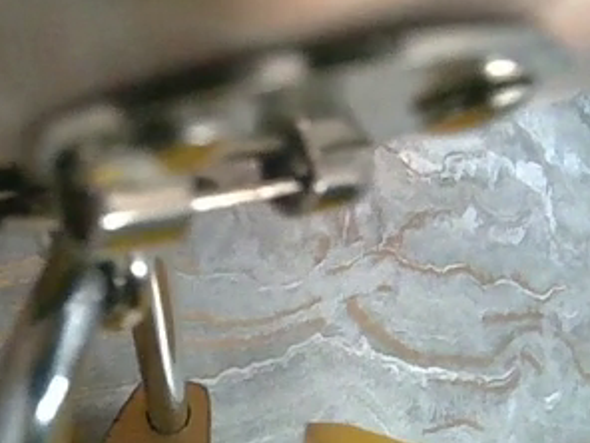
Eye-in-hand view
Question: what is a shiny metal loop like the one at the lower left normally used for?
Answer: it's normally used to link or hang things together.

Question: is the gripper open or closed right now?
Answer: can't tell from this view

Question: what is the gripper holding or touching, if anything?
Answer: not clear from this photo

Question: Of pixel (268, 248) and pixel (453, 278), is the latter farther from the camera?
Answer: Yes.

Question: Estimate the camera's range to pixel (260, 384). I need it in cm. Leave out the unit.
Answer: 12

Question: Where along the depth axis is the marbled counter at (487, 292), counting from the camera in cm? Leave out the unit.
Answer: 17

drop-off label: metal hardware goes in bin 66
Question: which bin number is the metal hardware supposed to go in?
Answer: it's supposed to go in bin 66.

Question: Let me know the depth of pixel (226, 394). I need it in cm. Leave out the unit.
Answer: 12

